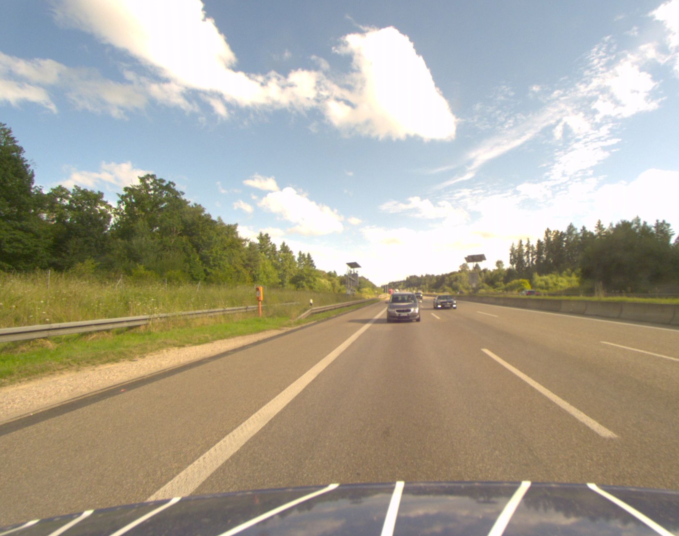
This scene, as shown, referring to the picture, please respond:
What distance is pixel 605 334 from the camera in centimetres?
1133

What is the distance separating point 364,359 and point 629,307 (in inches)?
550

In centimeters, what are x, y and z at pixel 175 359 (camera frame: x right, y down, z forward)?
(-421, 250, 1071)

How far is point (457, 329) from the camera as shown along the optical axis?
15.0m

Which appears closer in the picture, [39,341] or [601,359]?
[601,359]

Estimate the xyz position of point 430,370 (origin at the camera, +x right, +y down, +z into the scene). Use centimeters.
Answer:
(199, 219, 759)

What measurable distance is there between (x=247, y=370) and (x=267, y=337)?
21.6ft

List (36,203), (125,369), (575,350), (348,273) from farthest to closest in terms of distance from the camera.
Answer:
(348,273) > (36,203) > (125,369) > (575,350)

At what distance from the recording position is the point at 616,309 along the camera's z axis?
16.2 m

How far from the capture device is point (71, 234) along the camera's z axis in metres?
51.9

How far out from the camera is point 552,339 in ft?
35.7

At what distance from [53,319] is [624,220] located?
216ft

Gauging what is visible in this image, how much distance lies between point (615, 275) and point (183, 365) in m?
67.2

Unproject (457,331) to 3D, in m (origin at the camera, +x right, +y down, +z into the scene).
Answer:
(4.96, 2.60, 14.61)

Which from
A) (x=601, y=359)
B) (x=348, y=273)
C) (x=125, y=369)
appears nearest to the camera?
(x=601, y=359)

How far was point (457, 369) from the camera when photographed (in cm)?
744

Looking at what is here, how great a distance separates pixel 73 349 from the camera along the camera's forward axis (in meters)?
10.9

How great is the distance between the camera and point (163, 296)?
2314 cm

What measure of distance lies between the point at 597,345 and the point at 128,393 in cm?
1129

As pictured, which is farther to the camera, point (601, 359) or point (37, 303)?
point (37, 303)

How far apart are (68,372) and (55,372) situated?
24cm

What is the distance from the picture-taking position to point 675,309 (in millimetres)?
12317
